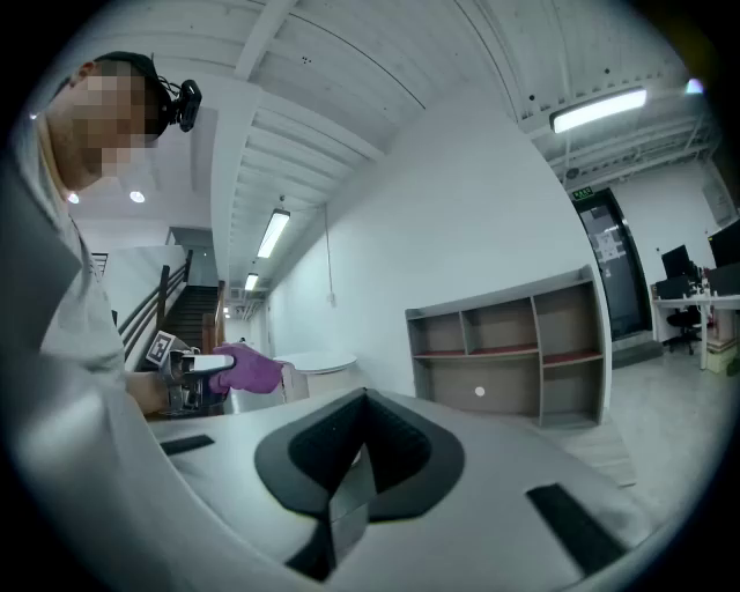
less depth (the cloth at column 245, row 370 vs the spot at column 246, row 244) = the cloth at column 245, row 370
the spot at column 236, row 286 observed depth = 3.8 m
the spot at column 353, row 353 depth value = 1.5 m
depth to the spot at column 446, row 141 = 0.9 m
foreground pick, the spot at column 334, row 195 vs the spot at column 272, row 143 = the spot at column 272, row 143
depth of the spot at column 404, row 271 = 1.1 m
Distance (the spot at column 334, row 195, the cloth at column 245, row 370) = 2.0 m
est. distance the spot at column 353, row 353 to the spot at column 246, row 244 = 2.5 m
